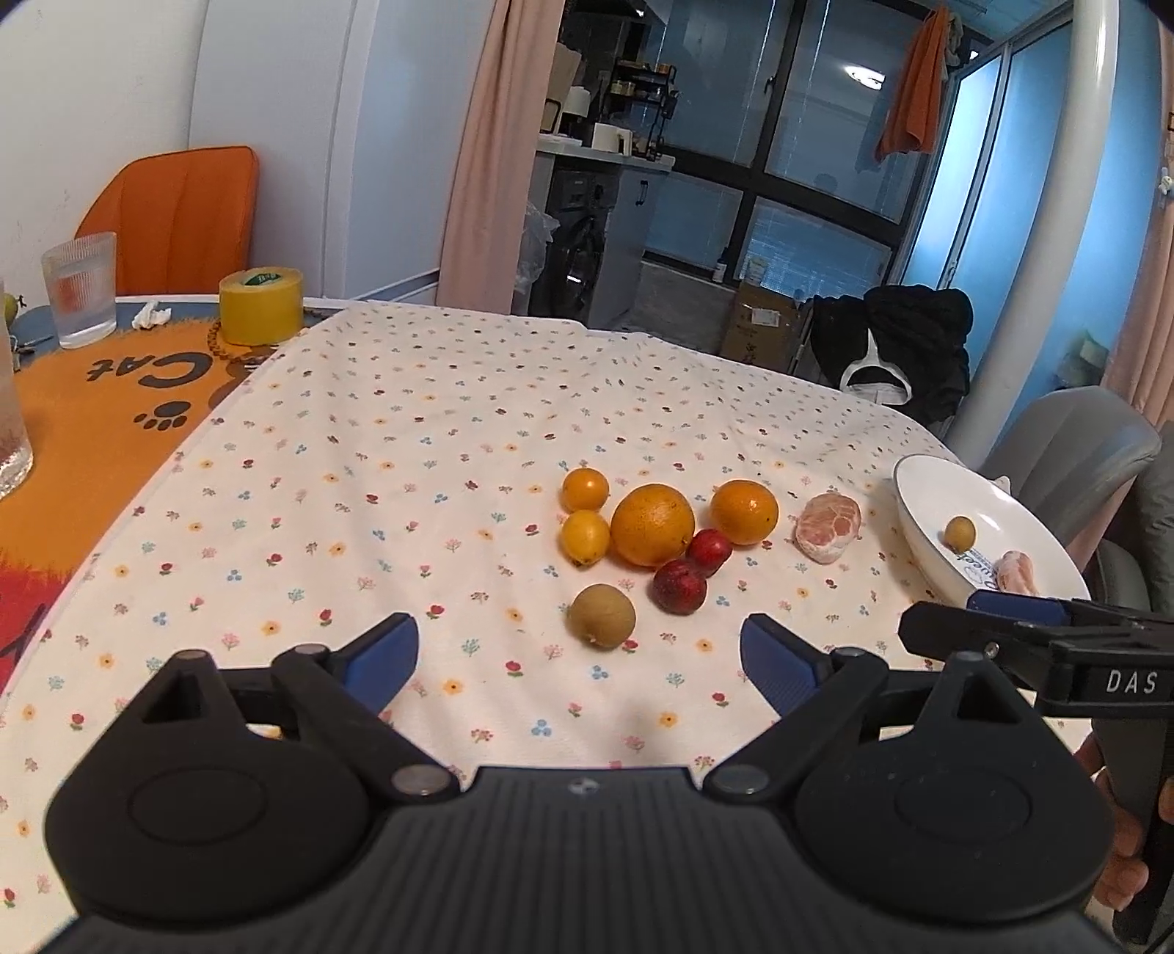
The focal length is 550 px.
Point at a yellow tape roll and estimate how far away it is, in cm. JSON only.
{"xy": [258, 299], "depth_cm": 37.8}
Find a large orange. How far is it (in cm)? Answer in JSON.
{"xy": [654, 525], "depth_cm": 26.2}
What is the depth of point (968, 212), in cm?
141.8
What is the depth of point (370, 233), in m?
0.88
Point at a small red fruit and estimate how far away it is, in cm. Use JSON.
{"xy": [679, 588], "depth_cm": 25.0}
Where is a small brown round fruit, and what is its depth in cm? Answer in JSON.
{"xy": [601, 614], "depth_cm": 22.3}
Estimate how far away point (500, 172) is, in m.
1.10
